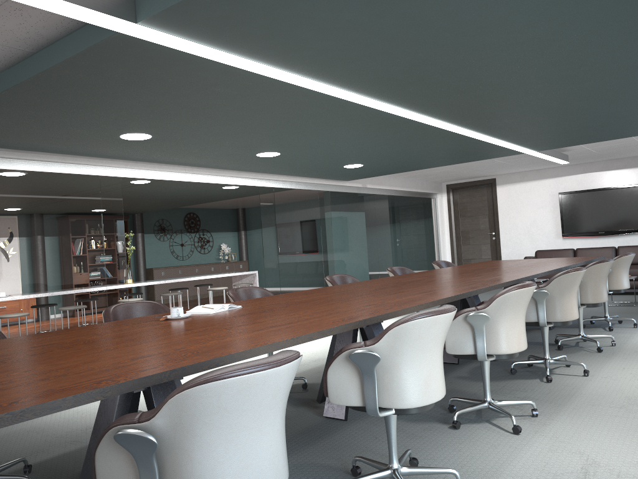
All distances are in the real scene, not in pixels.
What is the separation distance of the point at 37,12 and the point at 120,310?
1691 mm

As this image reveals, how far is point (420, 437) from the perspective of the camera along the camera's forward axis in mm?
2881

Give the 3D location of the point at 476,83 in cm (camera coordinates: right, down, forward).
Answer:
(104, -103, 364)

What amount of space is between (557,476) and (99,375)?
1.89 metres

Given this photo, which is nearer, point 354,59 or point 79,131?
point 354,59

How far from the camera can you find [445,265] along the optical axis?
6.93m

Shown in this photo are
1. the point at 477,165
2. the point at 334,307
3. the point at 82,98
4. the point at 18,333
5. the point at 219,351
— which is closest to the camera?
the point at 219,351

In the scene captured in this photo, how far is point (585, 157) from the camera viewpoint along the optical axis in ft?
29.4

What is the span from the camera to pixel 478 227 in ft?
36.2

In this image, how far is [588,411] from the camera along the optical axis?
10.2 feet

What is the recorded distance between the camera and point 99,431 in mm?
2116

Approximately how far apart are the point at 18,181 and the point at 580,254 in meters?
8.19

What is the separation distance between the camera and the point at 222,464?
1298 mm

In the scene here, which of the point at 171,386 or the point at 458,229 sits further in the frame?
the point at 458,229

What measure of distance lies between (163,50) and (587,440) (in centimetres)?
281

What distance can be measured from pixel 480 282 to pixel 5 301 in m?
3.89

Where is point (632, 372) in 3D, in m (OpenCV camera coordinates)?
(2.21, 0.93, 3.90)

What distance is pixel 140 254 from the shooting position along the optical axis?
40.1 feet

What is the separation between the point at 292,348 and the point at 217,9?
4035 mm

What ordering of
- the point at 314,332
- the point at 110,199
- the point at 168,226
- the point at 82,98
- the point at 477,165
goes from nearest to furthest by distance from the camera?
the point at 314,332 < the point at 82,98 < the point at 110,199 < the point at 477,165 < the point at 168,226

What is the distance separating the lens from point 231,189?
8.68 m

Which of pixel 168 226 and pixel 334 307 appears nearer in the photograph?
pixel 334 307

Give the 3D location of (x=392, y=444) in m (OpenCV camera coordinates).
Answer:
(0.30, 0.83, 2.25)
